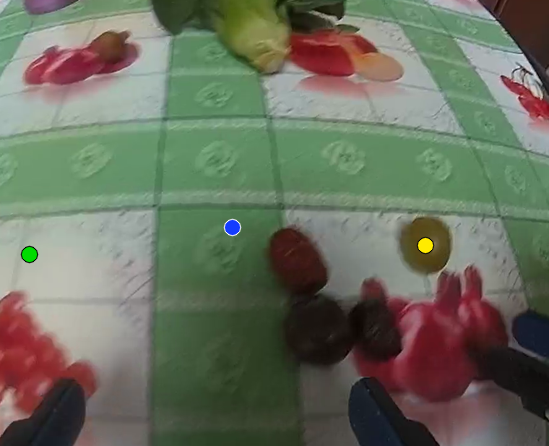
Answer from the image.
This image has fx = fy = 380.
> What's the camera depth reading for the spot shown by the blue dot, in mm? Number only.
171
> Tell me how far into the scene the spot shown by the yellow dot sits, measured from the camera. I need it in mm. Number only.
161
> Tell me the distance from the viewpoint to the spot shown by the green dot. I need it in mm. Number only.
151
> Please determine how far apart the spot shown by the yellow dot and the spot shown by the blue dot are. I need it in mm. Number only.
87
